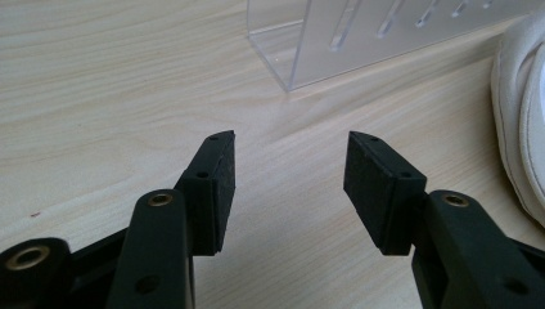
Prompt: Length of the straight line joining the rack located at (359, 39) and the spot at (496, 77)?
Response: about 9.9 centimetres

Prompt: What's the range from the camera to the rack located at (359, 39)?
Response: about 17.8 centimetres

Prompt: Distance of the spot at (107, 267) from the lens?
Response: about 6.6 centimetres

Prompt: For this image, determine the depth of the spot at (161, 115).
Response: about 16.7 centimetres

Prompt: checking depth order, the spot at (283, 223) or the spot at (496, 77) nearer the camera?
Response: the spot at (283, 223)

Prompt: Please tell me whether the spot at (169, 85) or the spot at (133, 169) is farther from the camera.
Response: the spot at (169, 85)

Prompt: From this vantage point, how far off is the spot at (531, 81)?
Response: about 16.3 centimetres

